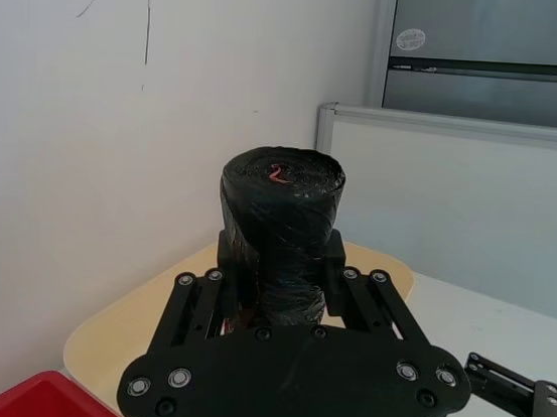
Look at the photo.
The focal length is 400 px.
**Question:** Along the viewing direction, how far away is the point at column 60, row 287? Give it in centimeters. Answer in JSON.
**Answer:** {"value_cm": 40.5}

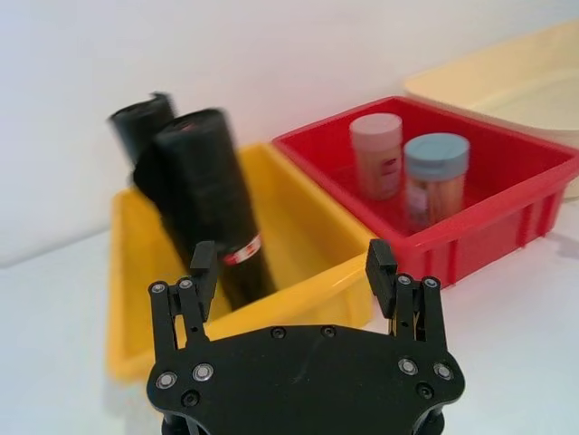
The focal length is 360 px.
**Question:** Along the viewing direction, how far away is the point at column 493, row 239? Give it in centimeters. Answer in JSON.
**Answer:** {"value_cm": 32.2}

